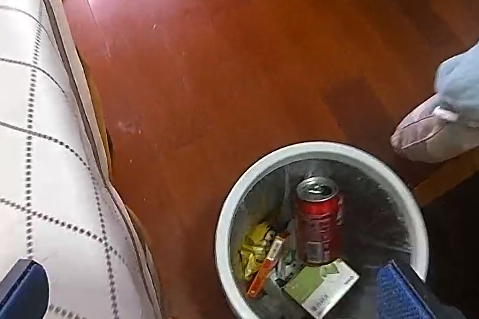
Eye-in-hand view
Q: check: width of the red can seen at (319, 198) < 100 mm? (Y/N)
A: Y.
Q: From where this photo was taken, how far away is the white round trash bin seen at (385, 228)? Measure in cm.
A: 48.9 cm.
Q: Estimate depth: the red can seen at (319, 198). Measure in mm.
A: 493 mm.
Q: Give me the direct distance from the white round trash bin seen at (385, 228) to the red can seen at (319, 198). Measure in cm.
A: 10.1 cm.
